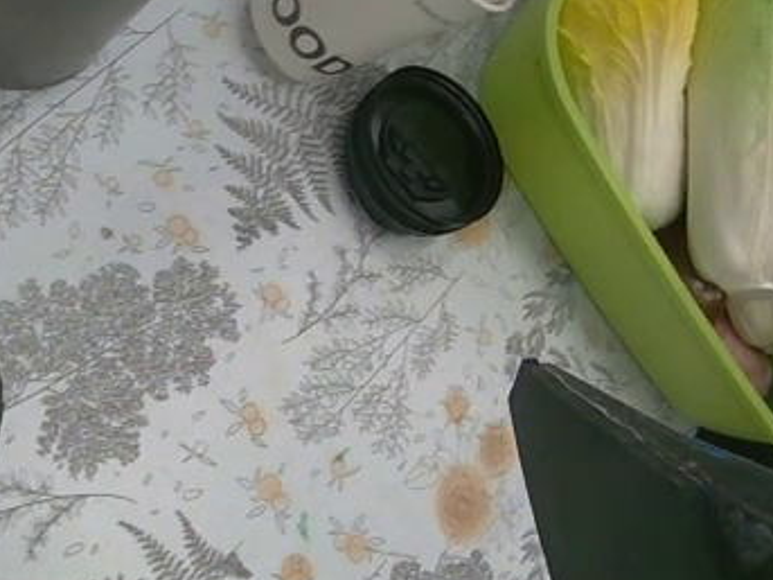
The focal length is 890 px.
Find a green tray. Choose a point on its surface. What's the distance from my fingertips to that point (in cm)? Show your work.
Where the fingertips would meet: pixel (255, 379), depth: about 14.9 cm
Green tray: pixel (620, 253), depth: about 51.5 cm
Ahead = object depth - fingertip depth = 51.5 - 14.9 = 36.6 cm
Right of the fingertips: about 21.0 cm
Down from the fingertips: about -2.9 cm
Distance = sqrt(ahead^2 + right^2 + down^2) = sqrt(36.6^2 + 21.0^2 + (-2.9)^2) = 42.3 cm
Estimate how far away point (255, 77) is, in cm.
46.5
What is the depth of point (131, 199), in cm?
41.4
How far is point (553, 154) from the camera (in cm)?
50.6
